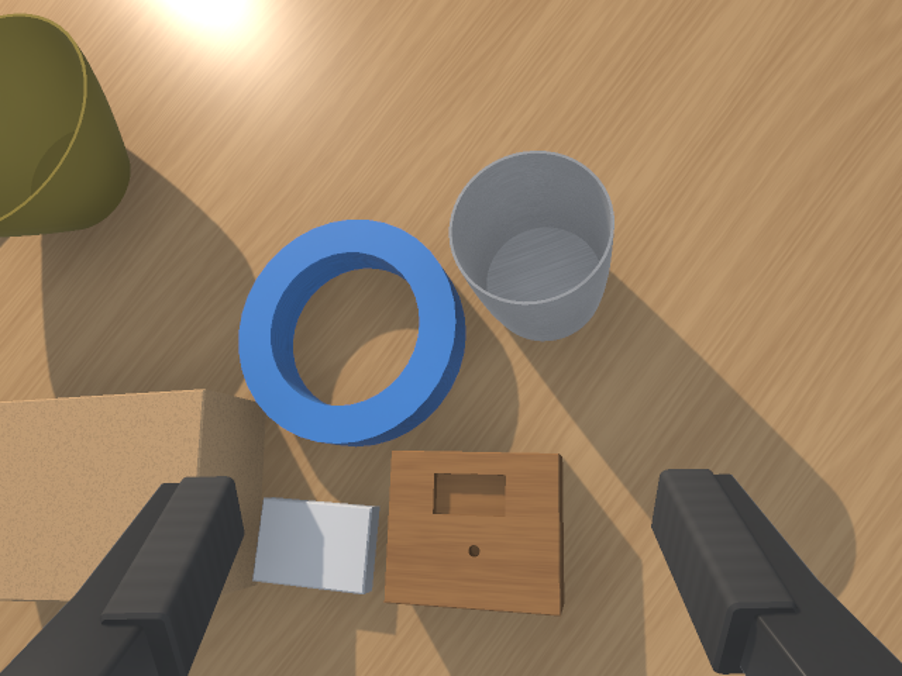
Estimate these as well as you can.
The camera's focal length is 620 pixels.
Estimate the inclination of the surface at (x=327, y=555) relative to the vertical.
Approx. 90 degrees.
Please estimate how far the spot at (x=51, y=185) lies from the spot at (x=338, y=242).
Approx. 0.14 metres.
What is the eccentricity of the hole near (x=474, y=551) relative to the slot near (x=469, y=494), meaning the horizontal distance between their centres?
Approx. 0.02 metres.
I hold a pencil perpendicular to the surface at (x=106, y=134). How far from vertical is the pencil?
Approx. 66 degrees.
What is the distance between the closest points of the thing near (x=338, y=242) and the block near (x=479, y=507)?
Approx. 0.01 metres.
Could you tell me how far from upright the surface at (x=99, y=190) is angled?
Approx. 26 degrees.
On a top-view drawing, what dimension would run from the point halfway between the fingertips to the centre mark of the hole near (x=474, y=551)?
Approx. 0.04 metres.
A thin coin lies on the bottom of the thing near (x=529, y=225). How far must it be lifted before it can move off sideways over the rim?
Approx. 0.07 metres.
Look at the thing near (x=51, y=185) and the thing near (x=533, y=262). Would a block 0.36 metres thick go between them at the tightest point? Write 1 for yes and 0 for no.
0
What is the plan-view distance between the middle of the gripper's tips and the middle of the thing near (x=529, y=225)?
Approx. 0.10 metres.
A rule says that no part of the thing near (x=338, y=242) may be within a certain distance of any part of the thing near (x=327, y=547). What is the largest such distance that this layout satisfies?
Approx. 0.03 metres.
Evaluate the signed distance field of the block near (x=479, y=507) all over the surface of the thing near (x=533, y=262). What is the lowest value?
Approx. 0.05 metres.
